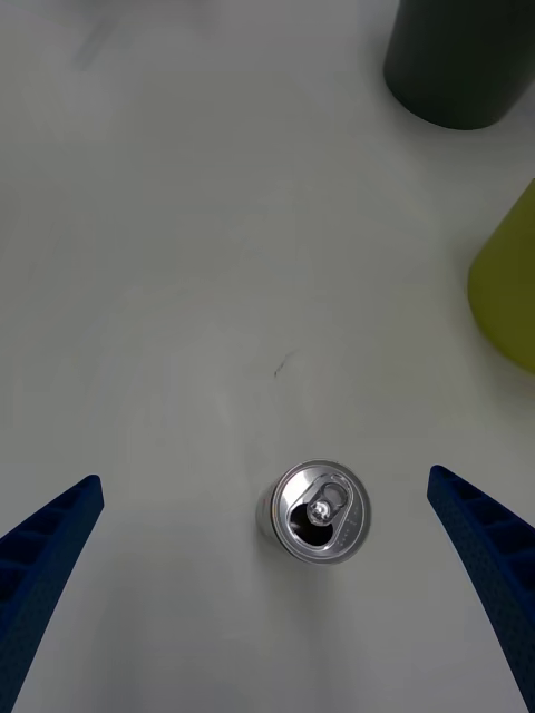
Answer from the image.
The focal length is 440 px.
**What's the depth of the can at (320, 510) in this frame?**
222 mm

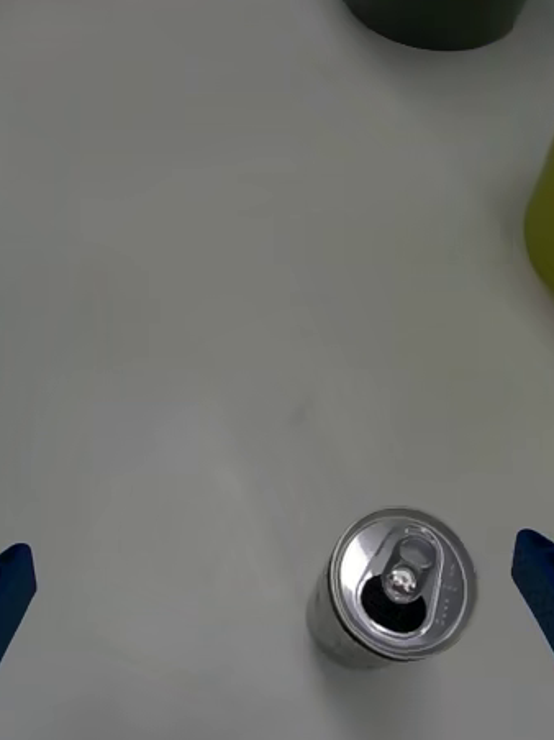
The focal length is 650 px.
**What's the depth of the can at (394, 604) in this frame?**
221 mm

